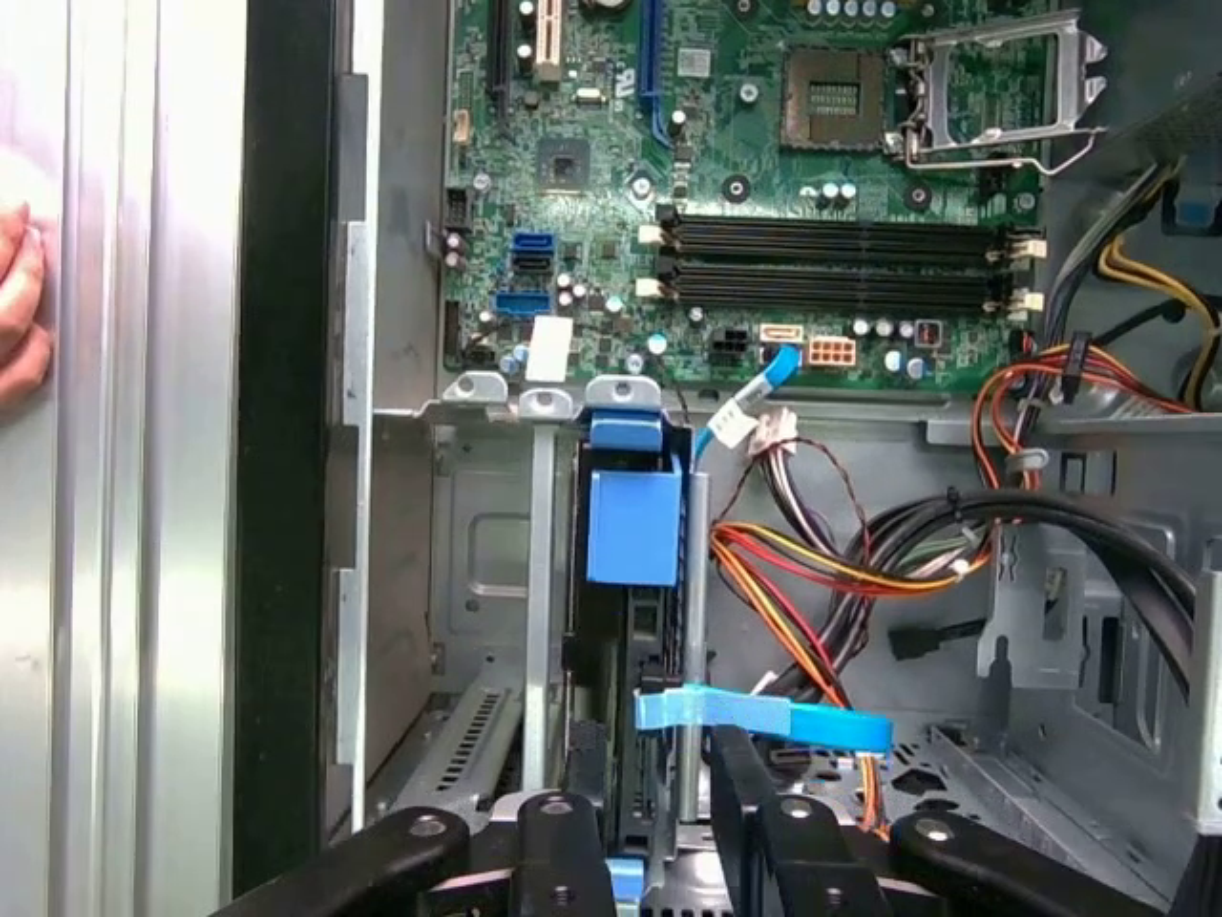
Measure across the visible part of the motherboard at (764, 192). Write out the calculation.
Real span ~ 24.0 cm
Endpoints: (446, 187), (1040, 197)
Span in pixels = sqrt((1040 - 446)**2 + (197 - 187)**2) = 594 px
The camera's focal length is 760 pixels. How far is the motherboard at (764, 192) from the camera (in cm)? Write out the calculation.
Distance from the camera = focal length * real span / span in pixels = 760 * 24.0 / 594 = 30.7 cm
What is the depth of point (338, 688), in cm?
16.7
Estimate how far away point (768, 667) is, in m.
0.331
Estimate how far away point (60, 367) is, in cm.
33.4
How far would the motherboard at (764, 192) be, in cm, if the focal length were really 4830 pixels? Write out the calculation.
Distance from the camera = focal length * real span / span in pixels = 4830 * 24.0 / 594 = 195.2 cm
